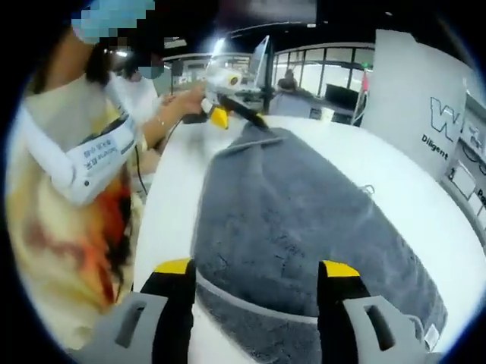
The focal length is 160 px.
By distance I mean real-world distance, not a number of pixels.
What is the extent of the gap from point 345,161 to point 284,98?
8.396ft

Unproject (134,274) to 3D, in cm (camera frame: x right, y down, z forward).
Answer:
(-13.6, 9.9, 13.1)

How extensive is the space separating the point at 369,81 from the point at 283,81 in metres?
1.709

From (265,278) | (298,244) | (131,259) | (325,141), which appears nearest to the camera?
(265,278)

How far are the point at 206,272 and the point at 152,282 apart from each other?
0.082 meters

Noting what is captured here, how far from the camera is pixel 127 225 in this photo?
243 millimetres

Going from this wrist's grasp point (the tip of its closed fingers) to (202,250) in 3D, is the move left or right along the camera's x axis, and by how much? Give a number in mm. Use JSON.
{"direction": "left", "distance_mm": 64}

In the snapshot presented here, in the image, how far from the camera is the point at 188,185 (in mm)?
262

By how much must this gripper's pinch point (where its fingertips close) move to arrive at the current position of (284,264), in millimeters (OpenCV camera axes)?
(24, 25, 28)

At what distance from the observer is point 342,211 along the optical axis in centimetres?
22.5

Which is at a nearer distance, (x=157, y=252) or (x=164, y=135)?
(x=157, y=252)

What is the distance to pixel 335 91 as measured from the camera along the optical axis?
273.9cm

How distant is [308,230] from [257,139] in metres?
0.275

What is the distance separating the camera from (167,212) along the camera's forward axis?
21.0 centimetres

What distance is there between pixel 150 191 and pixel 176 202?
0.070 m

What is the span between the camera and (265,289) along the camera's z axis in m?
0.133

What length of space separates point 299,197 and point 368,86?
2.860 m

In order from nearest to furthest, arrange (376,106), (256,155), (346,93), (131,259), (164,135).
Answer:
(131,259) < (256,155) < (164,135) < (376,106) < (346,93)

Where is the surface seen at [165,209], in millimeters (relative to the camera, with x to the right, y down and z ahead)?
(-127, 30, 215)

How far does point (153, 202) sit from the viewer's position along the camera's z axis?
0.225 m

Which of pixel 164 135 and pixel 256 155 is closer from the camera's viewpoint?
pixel 256 155

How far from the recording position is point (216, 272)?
0.143 m

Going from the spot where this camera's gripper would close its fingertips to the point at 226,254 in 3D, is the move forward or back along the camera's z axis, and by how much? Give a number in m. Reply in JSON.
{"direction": "forward", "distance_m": 0.033}

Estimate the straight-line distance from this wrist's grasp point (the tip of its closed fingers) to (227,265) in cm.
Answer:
4.9

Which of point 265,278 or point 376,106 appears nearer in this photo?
point 265,278

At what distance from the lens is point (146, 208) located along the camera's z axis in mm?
213

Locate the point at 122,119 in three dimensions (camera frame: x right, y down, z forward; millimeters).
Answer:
(-170, -92, 145)
